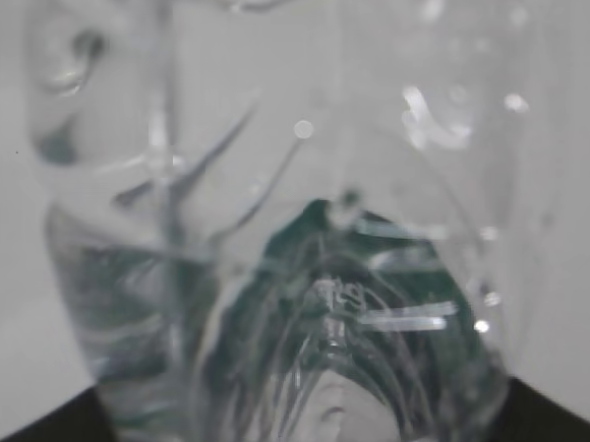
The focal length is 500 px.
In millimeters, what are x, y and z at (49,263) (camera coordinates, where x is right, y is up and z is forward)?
(-122, -21, 254)

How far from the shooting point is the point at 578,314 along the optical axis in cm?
34.5

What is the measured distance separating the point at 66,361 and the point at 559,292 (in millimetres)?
313

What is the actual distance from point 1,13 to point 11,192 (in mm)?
76

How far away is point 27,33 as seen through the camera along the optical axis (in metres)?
0.225

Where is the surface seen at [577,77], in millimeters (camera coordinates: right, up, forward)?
(204, 104, 357)

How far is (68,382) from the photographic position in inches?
10.97

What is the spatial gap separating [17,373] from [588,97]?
392 millimetres

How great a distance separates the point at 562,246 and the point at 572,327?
2.23 inches

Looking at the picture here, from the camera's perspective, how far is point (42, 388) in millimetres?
258

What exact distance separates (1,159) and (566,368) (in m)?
0.357

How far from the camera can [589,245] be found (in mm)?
340

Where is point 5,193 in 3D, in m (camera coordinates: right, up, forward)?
(-0.127, 0.012, 0.224)

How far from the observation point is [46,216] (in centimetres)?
25.0

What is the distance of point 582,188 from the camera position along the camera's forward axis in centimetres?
34.7

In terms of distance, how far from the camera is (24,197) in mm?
234

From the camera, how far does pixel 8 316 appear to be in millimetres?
232
